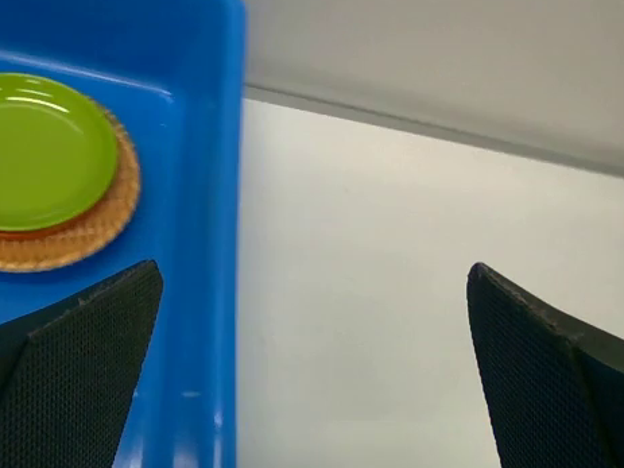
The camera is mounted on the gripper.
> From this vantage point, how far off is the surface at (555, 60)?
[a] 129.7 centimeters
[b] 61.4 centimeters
b
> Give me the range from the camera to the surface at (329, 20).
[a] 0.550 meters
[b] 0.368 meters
a
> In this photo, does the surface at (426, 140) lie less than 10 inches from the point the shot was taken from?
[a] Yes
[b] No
b
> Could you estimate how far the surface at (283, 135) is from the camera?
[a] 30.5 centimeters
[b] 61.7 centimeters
b
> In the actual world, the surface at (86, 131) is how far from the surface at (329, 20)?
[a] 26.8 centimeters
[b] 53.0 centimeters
a
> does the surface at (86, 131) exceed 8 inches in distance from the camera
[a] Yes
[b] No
a
